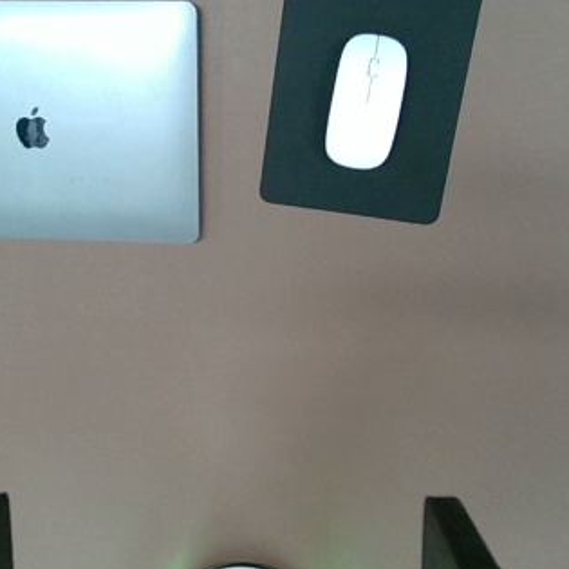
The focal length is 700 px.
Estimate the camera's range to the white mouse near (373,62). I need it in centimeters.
58 cm

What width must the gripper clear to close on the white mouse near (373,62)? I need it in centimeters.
6 cm

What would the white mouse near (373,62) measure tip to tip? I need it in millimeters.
113 mm

